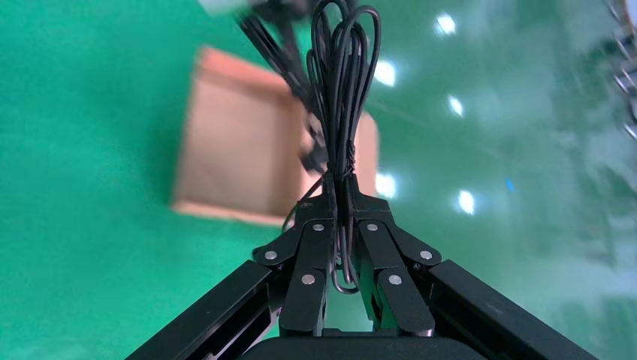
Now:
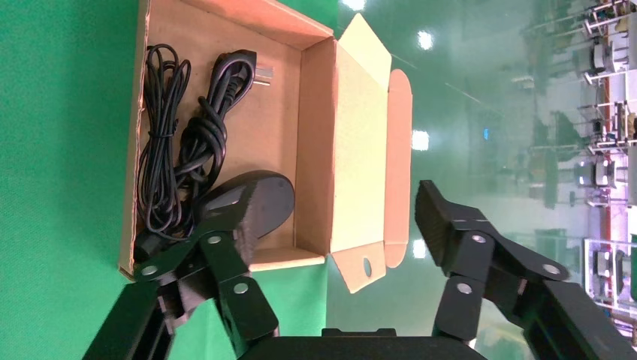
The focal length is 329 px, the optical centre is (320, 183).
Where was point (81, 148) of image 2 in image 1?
[148, 141]
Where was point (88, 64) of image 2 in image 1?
[154, 99]
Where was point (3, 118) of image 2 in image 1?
[114, 124]
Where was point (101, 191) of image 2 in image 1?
[156, 165]
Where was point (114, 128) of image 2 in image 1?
[165, 132]
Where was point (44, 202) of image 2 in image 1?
[128, 166]
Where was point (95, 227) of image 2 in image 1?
[151, 184]
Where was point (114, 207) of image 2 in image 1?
[162, 174]
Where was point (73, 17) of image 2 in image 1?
[150, 76]
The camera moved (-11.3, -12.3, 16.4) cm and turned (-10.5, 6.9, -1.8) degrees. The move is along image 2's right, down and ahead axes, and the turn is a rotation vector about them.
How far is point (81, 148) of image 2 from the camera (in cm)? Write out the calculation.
In image 1: (148, 141)
Lens distortion: small
Without the rotation = (148, 141) rotated by (10.5, -6.9, 1.8) degrees = (87, 65)
Shift in y = 65 − 148 = -83 px
Pixels from centre = 65 − 183 = -118 px
Depth = (focal length × move down − pixels from centre × move ahead) / shift = (329 × (-12.3) − (-118) × 16.4) / (-83) = (-4046.7 − (-1935.2)) / (-83) = -2111.5 / (-83) = 25.4 cm
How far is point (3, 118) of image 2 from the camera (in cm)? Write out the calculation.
In image 1: (114, 124)
Lens distortion: small
Without the rotation = (114, 124) rotated by (10.5, -6.9, 1.8) degrees = (43, 42)
Shift in y = 42 − 118 = -76 px
Pixels from centre = 42 − 183 = -141 px
Depth = (focal length × move down − pixels from centre × move ahead) / shift = (329 × (-12.3) − (-141) × 16.4) / (-76) = (-4046.7 − (-2312.4)) / (-76) = -1734.3 / (-76) = 22.8 cm
